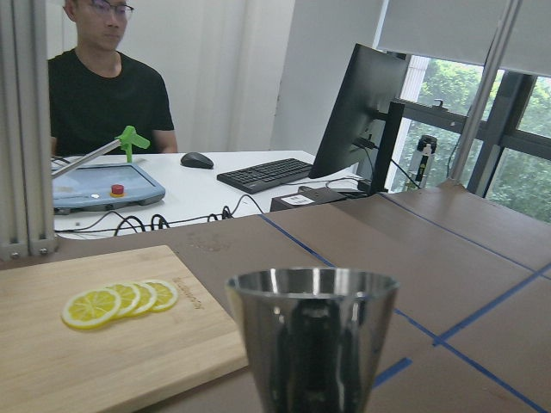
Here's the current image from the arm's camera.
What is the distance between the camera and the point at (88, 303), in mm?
431 millimetres
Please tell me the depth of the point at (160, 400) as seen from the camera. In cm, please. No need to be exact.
36 centimetres
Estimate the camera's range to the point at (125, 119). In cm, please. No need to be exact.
141 centimetres
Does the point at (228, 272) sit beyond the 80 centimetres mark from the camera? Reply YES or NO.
NO
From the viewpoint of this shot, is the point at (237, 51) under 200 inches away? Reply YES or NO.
YES
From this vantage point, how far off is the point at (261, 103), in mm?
2438 millimetres
